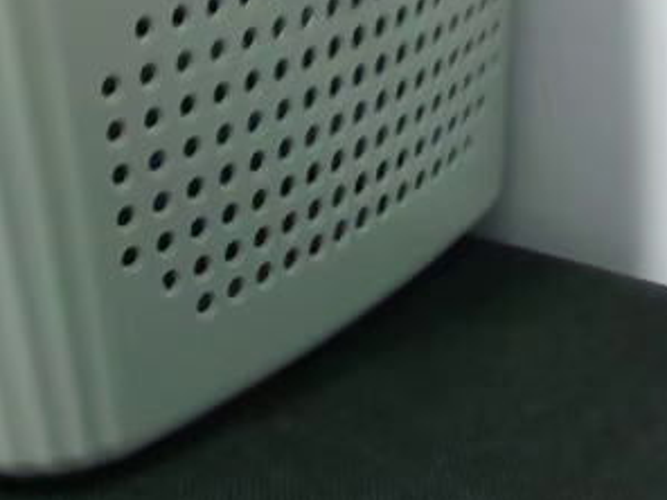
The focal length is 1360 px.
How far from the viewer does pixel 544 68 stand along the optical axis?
43.0cm

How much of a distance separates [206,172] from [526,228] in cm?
17.1

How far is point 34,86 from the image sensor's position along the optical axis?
274mm

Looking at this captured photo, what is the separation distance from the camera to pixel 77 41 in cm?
27.5

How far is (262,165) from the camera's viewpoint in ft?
1.078

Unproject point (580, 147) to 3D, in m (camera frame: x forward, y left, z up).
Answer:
(0.432, -0.078, 0.032)

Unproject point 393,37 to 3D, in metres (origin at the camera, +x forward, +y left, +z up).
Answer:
(0.356, -0.015, 0.055)

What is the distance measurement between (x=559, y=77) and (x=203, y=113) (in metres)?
0.158

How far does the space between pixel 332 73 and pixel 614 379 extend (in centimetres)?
10.8

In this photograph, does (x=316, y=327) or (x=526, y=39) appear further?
(x=526, y=39)

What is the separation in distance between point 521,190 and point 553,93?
3.7 cm

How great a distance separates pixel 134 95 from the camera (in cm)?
29.0

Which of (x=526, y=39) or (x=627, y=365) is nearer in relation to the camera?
(x=627, y=365)

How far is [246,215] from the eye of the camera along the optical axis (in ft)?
1.080

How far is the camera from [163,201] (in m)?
0.307

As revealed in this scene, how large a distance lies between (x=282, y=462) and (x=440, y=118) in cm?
11.7

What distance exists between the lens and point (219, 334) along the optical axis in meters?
0.333

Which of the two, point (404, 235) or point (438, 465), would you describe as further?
point (404, 235)

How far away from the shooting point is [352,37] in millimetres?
341

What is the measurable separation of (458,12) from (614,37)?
0.057 metres

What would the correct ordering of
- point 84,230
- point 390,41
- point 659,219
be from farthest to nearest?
point 659,219 > point 390,41 > point 84,230

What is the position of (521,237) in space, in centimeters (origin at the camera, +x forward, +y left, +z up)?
(45.9, -6.3, 0.4)

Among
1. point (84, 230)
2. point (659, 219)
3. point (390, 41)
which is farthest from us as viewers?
point (659, 219)
